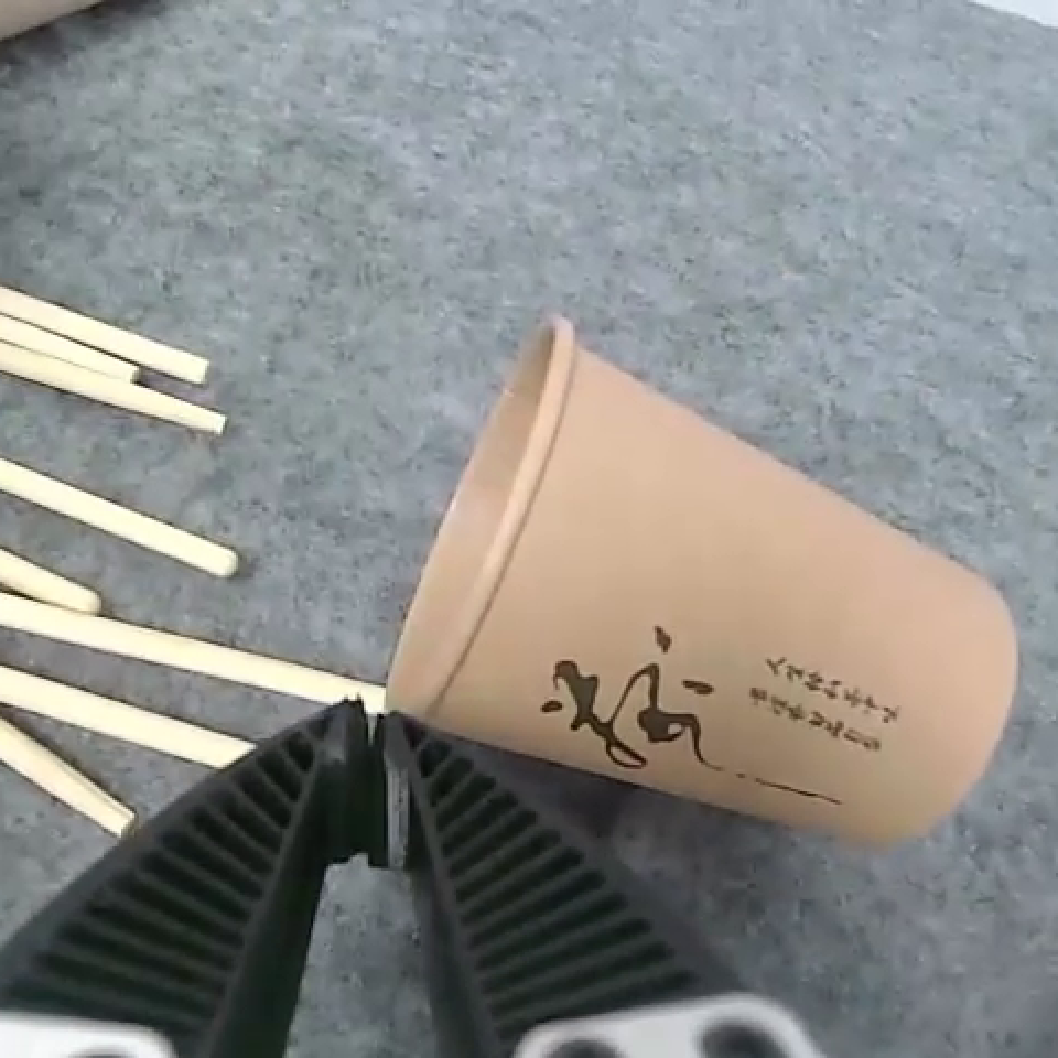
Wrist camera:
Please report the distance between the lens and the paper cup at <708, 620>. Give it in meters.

0.127 m.

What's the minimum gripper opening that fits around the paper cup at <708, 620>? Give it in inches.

1.9 in.

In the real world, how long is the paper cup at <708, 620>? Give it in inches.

3.4 in.

